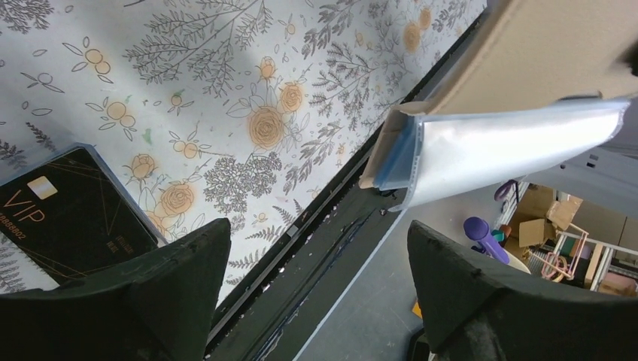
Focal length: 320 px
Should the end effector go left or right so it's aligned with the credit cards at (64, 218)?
Left
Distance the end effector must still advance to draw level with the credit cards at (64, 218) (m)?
0.021 m
